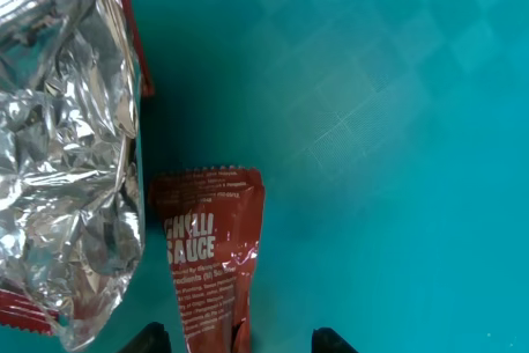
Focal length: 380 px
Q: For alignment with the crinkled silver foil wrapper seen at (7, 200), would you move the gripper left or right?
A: Left!
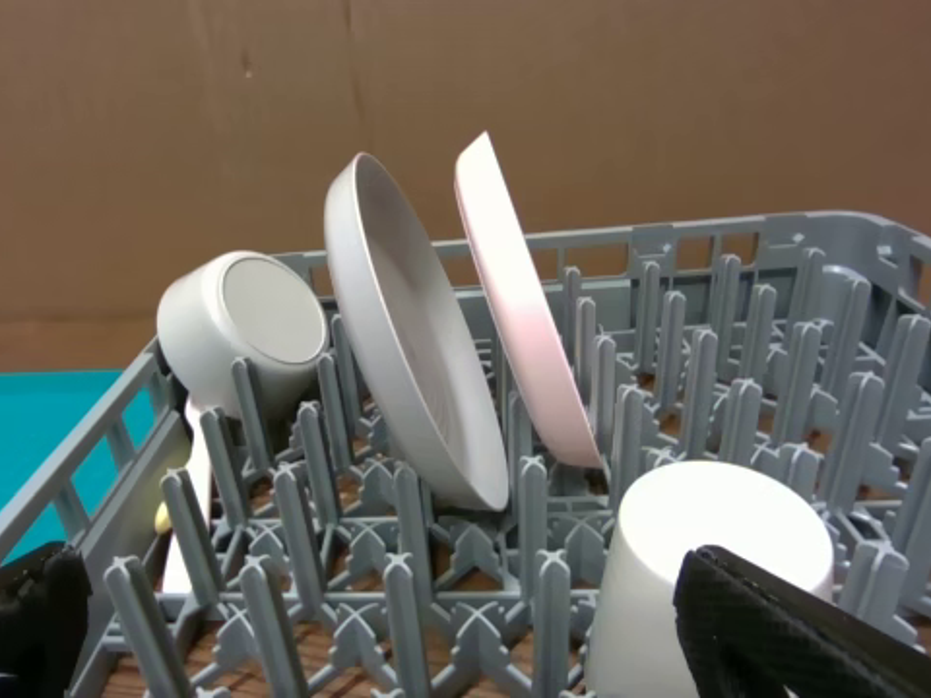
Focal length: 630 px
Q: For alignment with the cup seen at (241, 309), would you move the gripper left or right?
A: Left!
